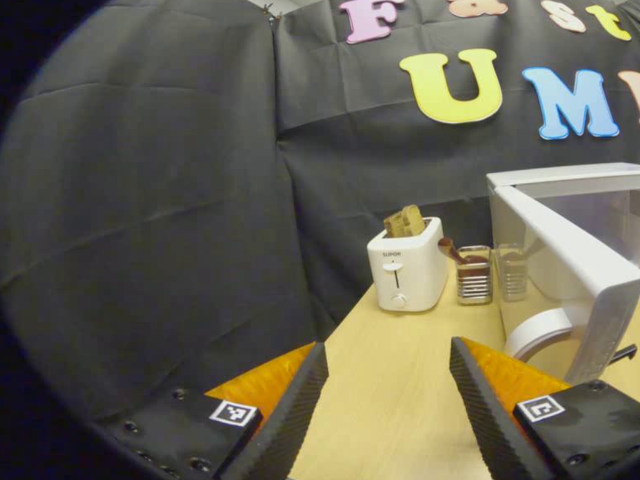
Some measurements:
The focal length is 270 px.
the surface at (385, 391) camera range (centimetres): 33.1
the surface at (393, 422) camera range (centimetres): 26.6
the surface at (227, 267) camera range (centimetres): 74.4
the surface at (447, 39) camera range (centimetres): 61.9
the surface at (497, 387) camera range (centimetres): 7.7
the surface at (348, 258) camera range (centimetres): 95.0
